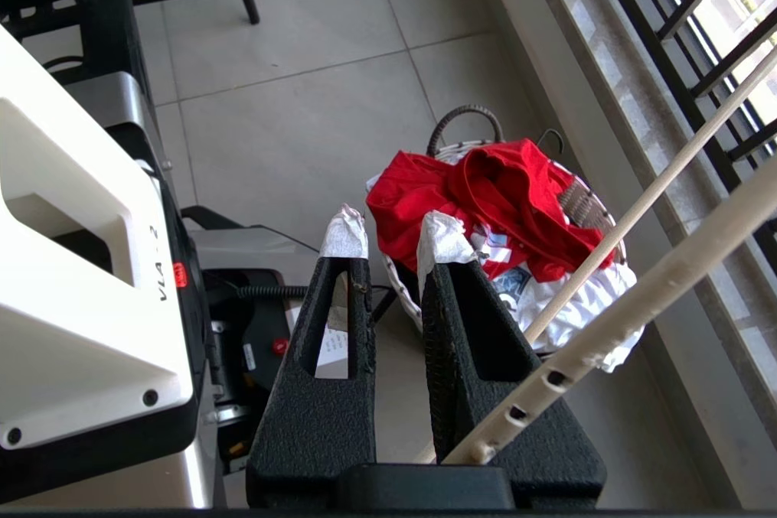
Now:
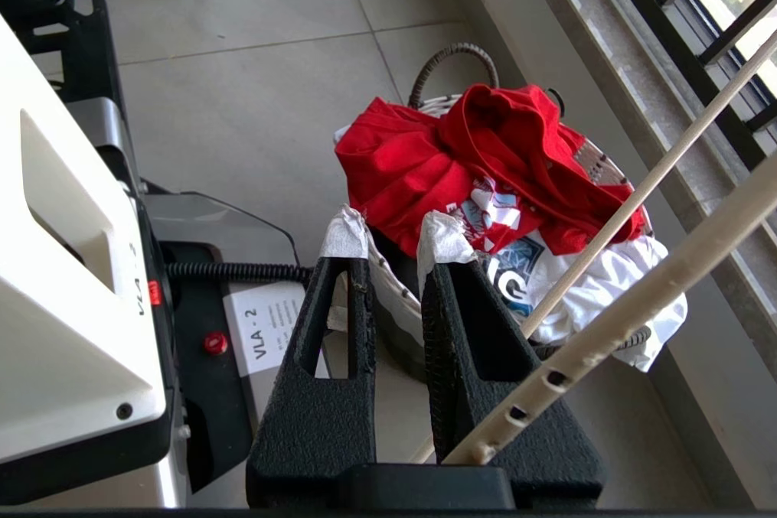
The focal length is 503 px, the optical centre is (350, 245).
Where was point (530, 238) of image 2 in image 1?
[521, 267]
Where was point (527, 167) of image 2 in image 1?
[517, 211]
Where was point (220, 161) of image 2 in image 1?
[278, 181]
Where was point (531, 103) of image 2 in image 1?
[521, 160]
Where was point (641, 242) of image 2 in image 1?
[612, 270]
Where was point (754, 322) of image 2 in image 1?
[722, 327]
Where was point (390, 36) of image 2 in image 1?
[425, 52]
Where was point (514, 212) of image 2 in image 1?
[505, 250]
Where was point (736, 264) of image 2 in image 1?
[710, 279]
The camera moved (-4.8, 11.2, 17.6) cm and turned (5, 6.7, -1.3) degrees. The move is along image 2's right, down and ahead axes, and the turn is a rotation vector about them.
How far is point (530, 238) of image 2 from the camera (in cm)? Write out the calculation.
In image 1: (521, 267)
Lens distortion: small
With the camera's turn undone = (521, 267) rotated by (-5, -6.7, 1.3) degrees = (458, 313)
Disparity in y = 313 − 238 = 75 px
Pixels from centre = 313 − 245 = 68 px
Depth = (focal length × move down − pixels from centre × move ahead) ÷ disparity = (503 × 11.2 − 68 × 17.6) ÷ 75 = (5633.6 − 1196.8) ÷ 75 = 4436.8 ÷ 75 = 59.2 cm
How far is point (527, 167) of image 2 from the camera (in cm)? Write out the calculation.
In image 1: (517, 211)
Lens distortion: small
With the camera's turn undone = (517, 211) rotated by (-5, -6.7, 1.3) degrees = (454, 258)
Disparity in y = 258 − 167 = 91 px
Pixels from centre = 258 − 245 = 13 px
Depth = (focal length × move down − pixels from centre × move ahead) ÷ disparity = (503 × 11.2 − 13 × 17.6) ÷ 91 = (5633.6 − 228.8) ÷ 91 = 5404.8 ÷ 91 = 59.4 cm
